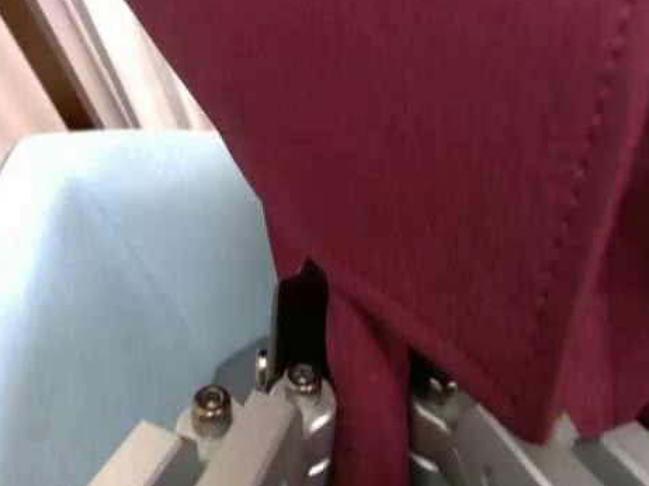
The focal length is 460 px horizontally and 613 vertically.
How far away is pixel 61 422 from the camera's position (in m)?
0.43

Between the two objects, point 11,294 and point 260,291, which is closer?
point 11,294

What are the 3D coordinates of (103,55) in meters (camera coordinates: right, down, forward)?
(-0.438, -0.277, 0.888)

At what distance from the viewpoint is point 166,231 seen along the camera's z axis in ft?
1.91

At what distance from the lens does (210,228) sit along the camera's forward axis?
23.87 inches

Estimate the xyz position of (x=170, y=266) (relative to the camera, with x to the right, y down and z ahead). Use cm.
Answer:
(-21.0, 2.4, 61.0)

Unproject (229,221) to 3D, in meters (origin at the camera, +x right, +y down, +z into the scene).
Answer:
(-0.130, -0.022, 0.617)

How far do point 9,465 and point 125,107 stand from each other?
685mm

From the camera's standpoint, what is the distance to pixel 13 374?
403 mm

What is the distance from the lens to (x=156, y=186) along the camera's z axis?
21.86 inches

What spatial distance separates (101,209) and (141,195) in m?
0.05

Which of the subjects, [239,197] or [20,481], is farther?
[239,197]

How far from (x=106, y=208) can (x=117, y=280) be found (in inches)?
2.71

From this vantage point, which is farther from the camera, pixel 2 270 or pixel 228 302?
pixel 228 302

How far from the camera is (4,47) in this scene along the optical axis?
650mm

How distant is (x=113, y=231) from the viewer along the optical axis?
55.3cm

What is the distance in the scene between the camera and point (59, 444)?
0.43m

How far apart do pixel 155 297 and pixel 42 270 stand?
0.549ft

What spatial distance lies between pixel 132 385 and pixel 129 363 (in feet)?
0.07

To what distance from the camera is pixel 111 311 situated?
54.6 cm

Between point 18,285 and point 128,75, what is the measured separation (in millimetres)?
597
